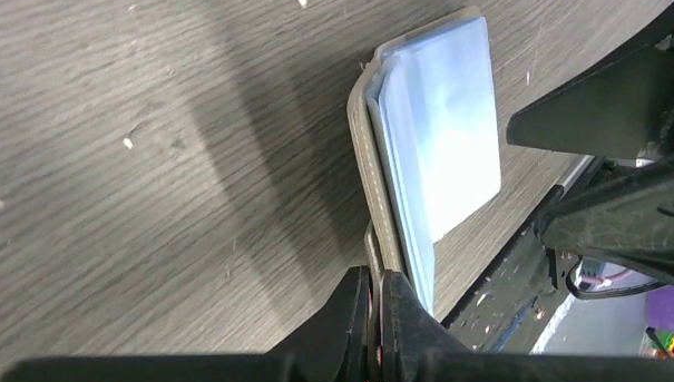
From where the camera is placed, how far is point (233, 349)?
0.18 m

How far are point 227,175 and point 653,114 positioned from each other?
17.4cm

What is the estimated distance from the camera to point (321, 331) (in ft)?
0.31

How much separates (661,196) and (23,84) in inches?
6.88

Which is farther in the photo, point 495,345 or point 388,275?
point 495,345

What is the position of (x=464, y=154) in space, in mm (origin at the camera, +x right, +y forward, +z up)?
(65, 240, 19)

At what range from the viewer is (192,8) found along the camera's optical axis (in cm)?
15.3

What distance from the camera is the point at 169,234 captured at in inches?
6.18

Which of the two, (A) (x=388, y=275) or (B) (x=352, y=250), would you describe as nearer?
(A) (x=388, y=275)

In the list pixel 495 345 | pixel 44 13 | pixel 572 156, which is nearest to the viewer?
pixel 44 13

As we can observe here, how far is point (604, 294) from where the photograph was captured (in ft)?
1.36

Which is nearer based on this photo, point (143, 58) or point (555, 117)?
point (143, 58)

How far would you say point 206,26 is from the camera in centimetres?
15.6

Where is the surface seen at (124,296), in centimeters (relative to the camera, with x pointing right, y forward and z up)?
(-6.4, 15.0, -3.2)

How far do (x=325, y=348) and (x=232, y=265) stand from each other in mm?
96

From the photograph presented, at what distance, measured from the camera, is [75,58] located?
133 millimetres

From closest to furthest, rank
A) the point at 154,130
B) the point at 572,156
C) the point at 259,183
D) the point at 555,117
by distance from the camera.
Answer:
the point at 154,130, the point at 259,183, the point at 555,117, the point at 572,156

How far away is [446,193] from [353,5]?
0.10 m

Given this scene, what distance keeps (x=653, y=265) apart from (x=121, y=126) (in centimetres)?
16.7

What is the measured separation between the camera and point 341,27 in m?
0.19

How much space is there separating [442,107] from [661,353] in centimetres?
79.0

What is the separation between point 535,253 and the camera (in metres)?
0.36

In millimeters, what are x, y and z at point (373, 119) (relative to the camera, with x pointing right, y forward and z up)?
(12, 152, 22)
